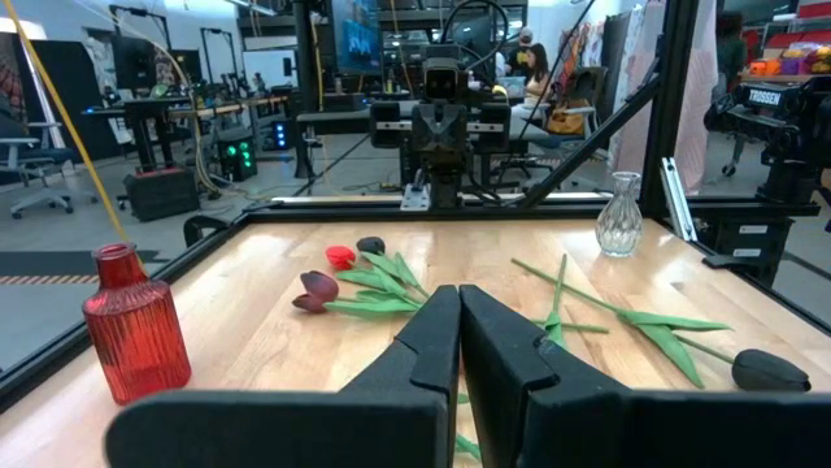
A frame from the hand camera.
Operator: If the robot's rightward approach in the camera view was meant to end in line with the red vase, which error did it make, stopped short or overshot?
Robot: overshot
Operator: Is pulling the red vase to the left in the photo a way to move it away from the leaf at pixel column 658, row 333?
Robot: yes
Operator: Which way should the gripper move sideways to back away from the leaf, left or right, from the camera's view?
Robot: left
